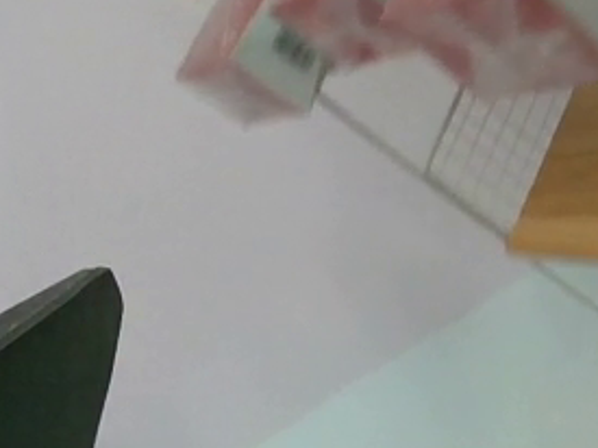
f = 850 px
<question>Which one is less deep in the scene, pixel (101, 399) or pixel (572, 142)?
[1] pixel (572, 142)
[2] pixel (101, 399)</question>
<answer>2</answer>
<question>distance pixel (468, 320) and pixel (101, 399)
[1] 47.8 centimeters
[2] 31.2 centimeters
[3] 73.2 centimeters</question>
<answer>3</answer>
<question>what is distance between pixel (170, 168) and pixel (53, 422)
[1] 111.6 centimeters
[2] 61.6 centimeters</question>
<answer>2</answer>
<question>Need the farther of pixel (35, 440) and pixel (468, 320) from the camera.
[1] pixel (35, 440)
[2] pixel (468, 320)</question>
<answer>2</answer>
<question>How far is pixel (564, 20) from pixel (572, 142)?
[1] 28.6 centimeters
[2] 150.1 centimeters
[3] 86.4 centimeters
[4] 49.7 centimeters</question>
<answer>1</answer>
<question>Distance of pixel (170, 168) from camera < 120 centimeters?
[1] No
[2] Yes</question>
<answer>2</answer>
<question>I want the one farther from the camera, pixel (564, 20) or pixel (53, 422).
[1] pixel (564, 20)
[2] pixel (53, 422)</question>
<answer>1</answer>
